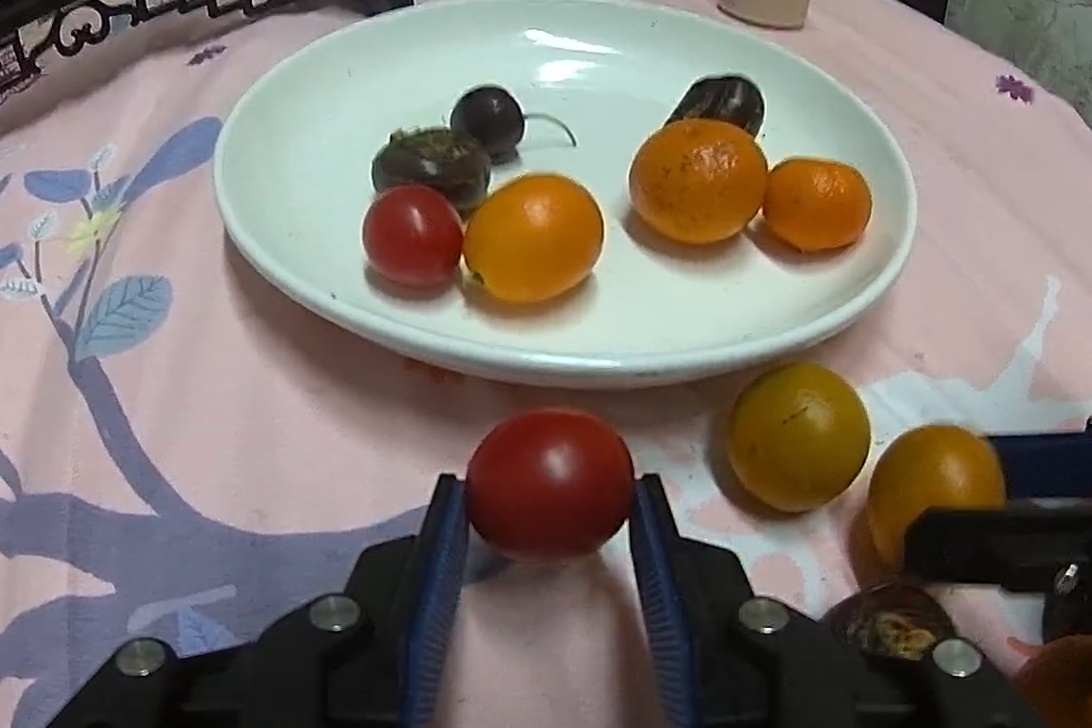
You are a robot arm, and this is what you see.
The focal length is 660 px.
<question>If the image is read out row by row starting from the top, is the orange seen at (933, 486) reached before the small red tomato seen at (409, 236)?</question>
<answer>No.</answer>
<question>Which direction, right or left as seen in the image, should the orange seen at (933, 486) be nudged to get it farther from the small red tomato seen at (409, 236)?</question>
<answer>Right.</answer>
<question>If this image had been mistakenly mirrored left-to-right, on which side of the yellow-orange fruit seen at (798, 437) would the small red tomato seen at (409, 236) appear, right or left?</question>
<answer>Right.</answer>
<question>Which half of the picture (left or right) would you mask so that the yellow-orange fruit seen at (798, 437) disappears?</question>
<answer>Right.</answer>
